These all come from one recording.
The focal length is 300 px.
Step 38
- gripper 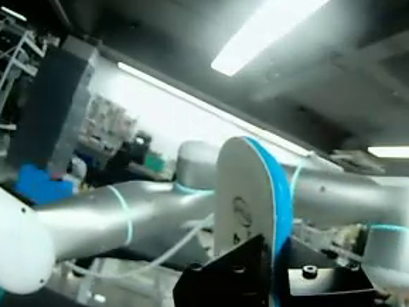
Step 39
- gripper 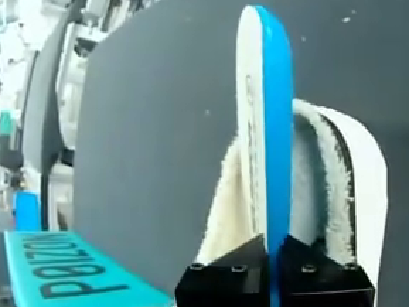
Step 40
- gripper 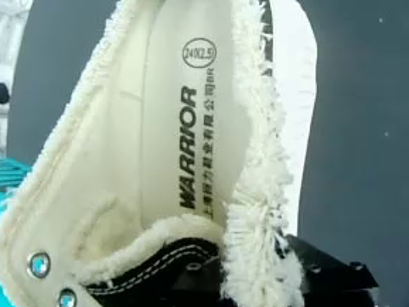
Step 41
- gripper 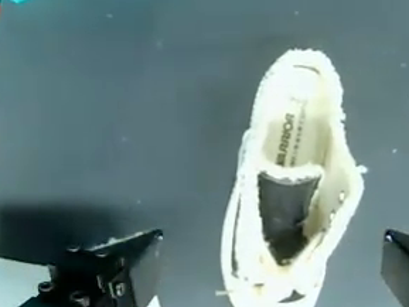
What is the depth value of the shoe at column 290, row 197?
Somewhere near 0.7 feet.
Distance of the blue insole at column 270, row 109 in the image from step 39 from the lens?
Looks like 0.3 feet.
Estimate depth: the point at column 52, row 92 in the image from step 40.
The point at column 52, row 92 in the image from step 40 sits about 1.4 feet away.
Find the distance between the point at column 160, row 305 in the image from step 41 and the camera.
I'd estimate 1.0 feet.
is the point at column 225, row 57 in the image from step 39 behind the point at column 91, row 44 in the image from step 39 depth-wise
no
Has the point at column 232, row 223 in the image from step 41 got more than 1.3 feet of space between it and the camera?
no
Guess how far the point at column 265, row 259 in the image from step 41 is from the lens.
Estimated at 0.7 feet.
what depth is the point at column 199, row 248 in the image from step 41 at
I'd estimate 1.0 feet.
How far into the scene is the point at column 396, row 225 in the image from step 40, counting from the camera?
0.7 feet.
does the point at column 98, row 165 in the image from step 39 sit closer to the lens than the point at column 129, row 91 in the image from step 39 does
no
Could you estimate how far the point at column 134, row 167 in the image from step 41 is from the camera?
1.0 feet from the camera.
